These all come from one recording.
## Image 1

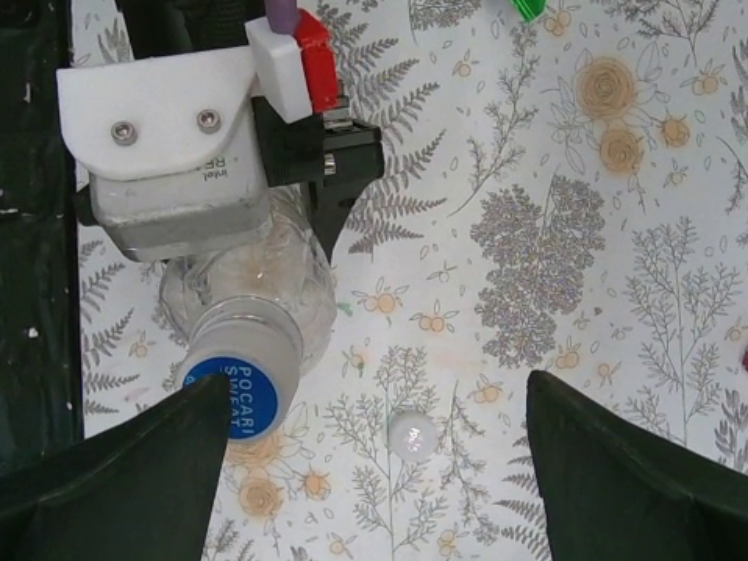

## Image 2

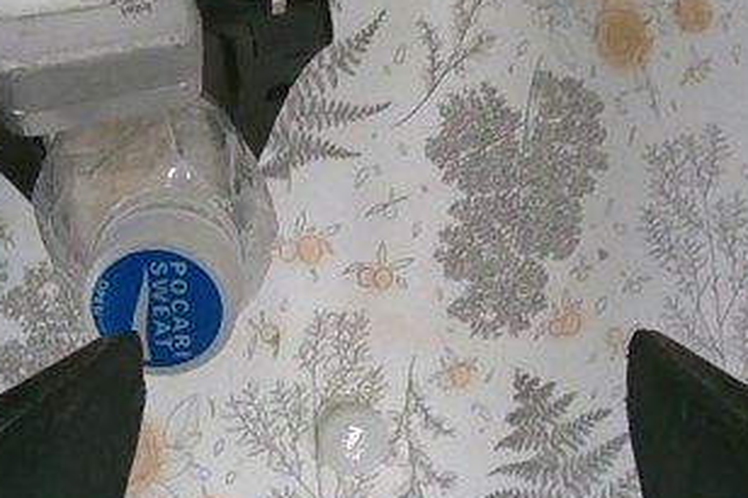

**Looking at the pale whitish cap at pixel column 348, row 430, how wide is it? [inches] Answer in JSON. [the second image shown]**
{"result_in": 1.3}

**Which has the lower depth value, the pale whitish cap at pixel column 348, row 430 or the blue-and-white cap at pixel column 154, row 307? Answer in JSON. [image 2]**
{"result": "blue-and-white cap"}

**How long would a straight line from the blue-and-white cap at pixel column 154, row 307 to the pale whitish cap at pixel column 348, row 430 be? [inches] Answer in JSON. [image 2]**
{"result_in": 10.9}

